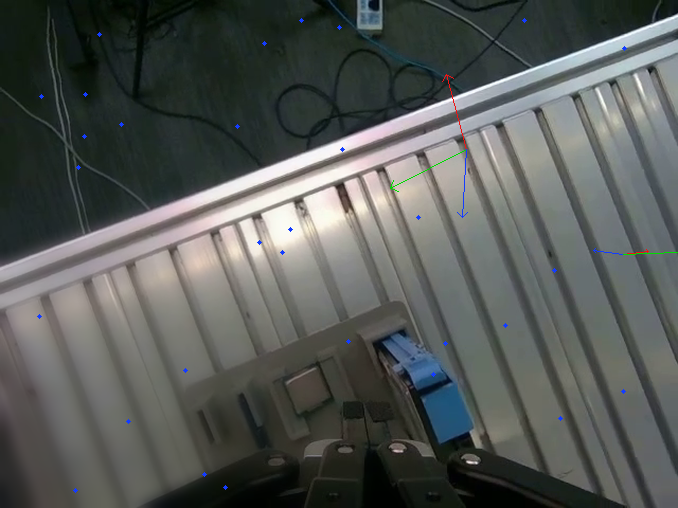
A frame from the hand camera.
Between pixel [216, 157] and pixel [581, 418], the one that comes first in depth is pixel [581, 418].
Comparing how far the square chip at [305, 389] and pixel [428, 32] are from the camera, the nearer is the square chip at [305, 389].
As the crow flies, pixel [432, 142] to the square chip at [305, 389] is 0.25m.
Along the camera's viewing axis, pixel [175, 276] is 0.37m out.
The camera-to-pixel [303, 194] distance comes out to 0.38m.
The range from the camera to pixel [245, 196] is 0.39m.
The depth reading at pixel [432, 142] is 0.39m.
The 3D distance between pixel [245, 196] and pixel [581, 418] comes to 0.37m.
